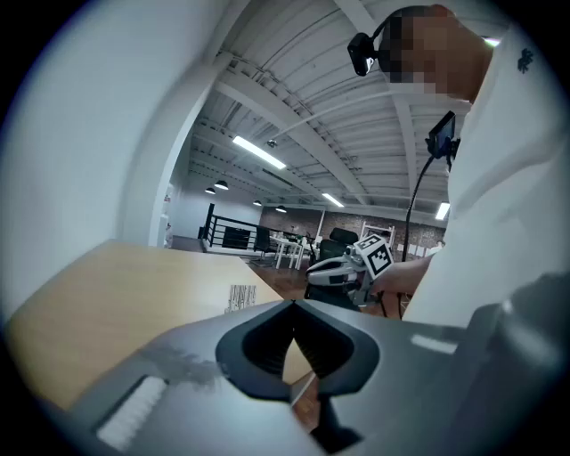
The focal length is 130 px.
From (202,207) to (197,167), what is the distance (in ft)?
5.091

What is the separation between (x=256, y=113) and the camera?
6.615 ft

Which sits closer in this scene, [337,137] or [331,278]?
[331,278]

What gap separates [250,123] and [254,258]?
3.415 meters

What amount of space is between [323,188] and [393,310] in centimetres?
438.3

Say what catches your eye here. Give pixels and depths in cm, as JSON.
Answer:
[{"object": "holder", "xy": [242, 297], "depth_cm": 39.9}]

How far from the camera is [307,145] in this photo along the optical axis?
222.5cm

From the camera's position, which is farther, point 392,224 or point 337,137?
point 392,224

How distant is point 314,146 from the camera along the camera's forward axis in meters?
2.302

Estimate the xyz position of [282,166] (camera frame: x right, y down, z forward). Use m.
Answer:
(-0.108, -1.372, 2.711)

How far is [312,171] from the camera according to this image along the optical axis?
3896mm

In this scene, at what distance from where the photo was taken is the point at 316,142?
2.301m

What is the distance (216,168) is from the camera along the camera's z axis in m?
4.503

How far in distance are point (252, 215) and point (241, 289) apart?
15.542ft

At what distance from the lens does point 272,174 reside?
4277 mm

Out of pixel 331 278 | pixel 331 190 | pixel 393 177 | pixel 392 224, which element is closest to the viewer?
pixel 331 278

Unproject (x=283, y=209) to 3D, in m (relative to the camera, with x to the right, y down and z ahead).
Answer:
(-0.147, -0.725, 4.708)

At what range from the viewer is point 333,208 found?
4.773m
